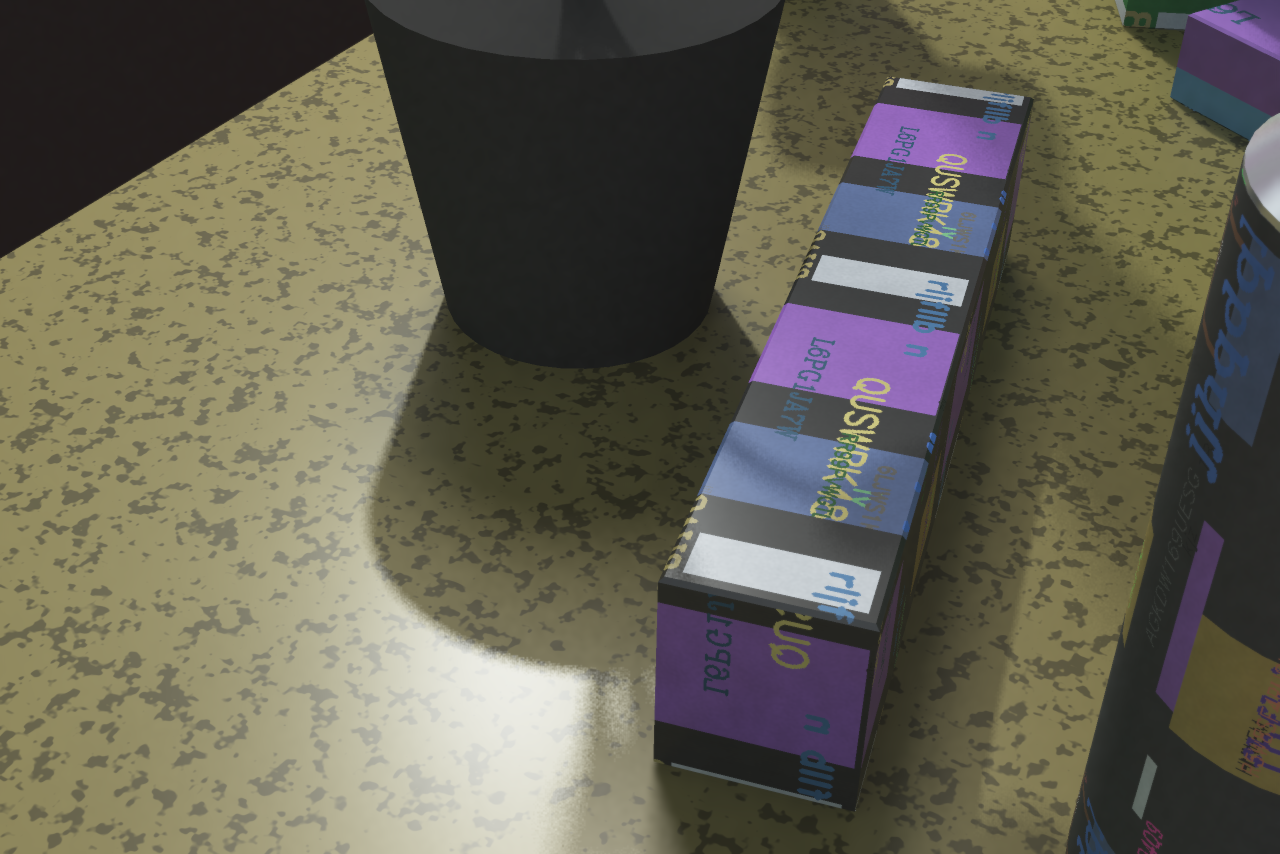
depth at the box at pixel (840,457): 11.5 in
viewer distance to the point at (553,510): 13.6 in
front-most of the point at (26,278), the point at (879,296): the point at (879,296)
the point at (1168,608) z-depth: 8.8 in
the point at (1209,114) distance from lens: 19.2 in
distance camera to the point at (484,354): 15.4 in
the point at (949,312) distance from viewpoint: 12.9 in
